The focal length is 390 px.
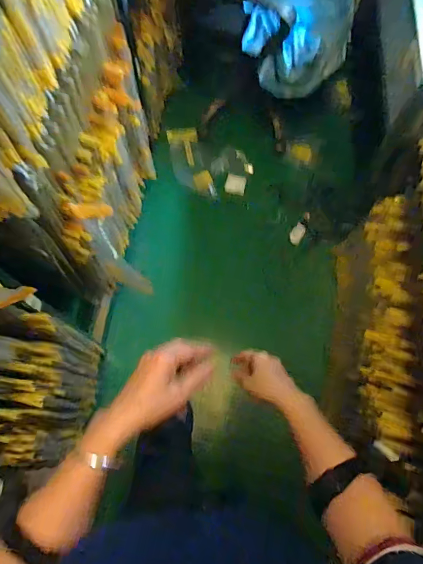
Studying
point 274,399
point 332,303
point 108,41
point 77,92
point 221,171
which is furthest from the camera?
point 221,171

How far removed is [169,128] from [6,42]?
45.21 inches

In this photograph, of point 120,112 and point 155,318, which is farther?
point 155,318

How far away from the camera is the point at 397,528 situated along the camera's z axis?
389mm

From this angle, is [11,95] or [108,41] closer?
[11,95]

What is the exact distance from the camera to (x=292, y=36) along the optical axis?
1131 millimetres

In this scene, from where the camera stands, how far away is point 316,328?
54.64 inches

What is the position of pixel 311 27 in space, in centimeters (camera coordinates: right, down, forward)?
(29.4, -75.4, 115.9)

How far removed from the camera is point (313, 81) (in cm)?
126.8

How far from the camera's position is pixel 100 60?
953 millimetres

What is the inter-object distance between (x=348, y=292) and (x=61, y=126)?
991mm

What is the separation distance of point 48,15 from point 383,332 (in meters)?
0.94

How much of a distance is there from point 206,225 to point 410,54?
35.54 inches

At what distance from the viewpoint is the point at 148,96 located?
1468 mm

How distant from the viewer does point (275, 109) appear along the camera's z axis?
162.8 centimetres

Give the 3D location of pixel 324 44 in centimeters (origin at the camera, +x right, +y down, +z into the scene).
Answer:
(34.2, -72.2, 119.1)

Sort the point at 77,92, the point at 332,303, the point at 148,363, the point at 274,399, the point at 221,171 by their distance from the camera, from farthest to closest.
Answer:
1. the point at 221,171
2. the point at 332,303
3. the point at 77,92
4. the point at 274,399
5. the point at 148,363

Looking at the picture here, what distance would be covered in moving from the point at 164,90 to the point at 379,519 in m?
1.56

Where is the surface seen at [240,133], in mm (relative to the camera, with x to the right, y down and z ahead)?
(124, -638, 1683)

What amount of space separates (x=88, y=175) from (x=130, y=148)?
0.29 metres

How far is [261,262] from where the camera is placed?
1.53 metres

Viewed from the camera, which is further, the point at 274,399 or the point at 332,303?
the point at 332,303

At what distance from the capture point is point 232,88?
1.61m
